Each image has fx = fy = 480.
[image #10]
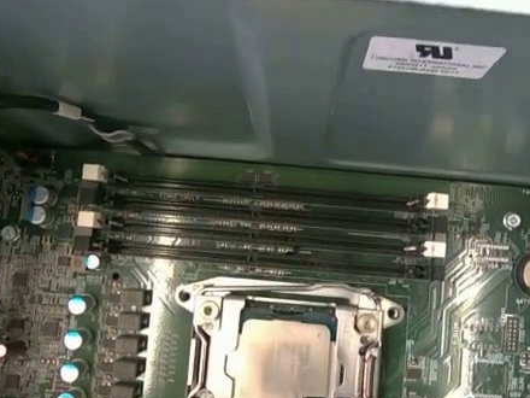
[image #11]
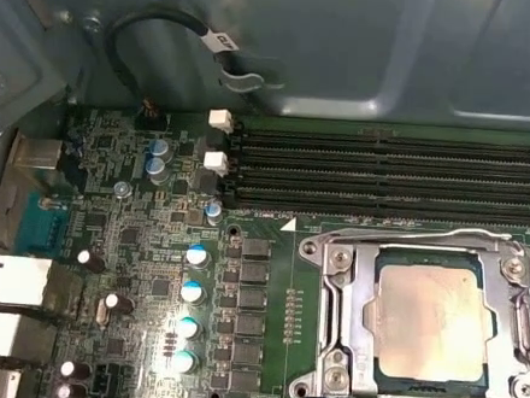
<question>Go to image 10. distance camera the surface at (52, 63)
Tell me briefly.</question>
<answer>About 14.5 cm.</answer>
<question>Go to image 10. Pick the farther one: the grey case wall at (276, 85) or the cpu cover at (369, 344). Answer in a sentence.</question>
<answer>The more distant is the cpu cover.</answer>
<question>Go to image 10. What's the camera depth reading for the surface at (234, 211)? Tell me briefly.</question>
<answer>Approximately 21.8 cm.</answer>
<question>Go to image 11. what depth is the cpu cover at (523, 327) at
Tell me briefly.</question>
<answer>Depth: 17.2 cm.</answer>
